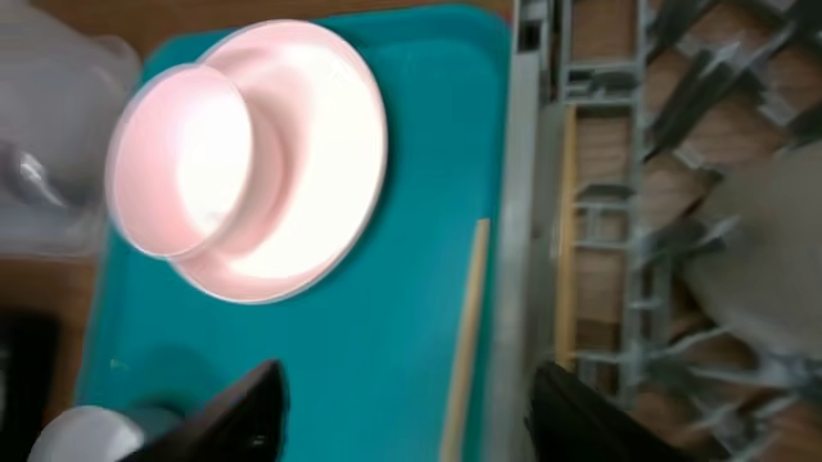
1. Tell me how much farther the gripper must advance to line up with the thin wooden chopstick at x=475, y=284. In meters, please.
0.122
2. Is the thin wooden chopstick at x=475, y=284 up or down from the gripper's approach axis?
down
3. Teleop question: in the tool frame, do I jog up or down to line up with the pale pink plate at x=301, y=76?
up
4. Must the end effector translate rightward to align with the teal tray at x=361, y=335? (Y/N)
N
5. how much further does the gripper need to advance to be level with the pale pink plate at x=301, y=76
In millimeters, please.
223
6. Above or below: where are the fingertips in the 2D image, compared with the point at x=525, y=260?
below
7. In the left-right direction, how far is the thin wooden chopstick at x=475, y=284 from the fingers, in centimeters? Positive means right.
+3.6
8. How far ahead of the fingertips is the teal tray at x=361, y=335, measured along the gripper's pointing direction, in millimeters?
128
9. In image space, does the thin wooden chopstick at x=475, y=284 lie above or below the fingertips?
above
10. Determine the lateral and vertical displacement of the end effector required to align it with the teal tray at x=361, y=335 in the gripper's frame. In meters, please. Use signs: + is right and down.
-0.028, +0.090
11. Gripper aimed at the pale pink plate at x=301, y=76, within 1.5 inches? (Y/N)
N
